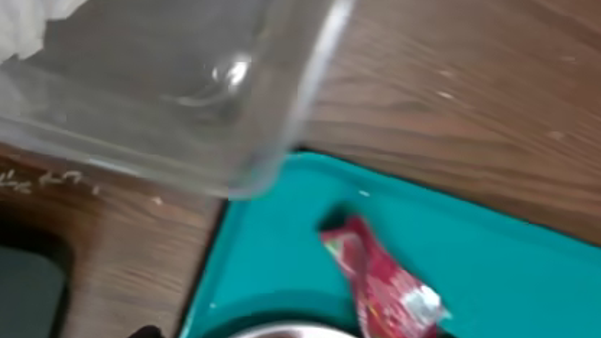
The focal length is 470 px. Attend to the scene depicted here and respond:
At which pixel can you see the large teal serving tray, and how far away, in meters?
(545, 306), 0.382 meters

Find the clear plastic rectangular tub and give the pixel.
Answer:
(205, 90)

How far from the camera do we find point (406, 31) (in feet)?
0.984

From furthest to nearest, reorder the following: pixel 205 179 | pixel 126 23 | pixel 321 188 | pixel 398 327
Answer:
pixel 398 327 → pixel 321 188 → pixel 126 23 → pixel 205 179

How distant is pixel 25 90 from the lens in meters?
0.266

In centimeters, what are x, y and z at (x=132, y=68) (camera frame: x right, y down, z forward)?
(-9.8, -5.8, 27.5)

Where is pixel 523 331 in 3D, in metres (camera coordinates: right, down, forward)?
(0.186, 0.136, 0.385)

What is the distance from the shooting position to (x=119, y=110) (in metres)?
0.279

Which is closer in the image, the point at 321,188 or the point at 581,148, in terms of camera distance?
the point at 321,188

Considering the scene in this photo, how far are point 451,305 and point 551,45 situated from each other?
0.202m

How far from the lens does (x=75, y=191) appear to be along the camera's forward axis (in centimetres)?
28.8

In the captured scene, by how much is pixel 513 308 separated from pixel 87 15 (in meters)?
0.371

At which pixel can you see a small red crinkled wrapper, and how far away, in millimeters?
(385, 291), 334 millimeters

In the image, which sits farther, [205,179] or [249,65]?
[249,65]

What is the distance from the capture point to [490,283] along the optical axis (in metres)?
0.364

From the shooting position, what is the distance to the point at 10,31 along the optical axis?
24.6 cm

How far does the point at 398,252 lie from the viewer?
13.35 inches

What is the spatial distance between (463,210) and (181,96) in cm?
21.0

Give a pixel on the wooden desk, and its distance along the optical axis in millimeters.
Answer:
[529,54], 320 millimeters

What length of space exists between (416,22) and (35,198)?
0.855ft

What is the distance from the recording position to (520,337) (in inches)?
15.18
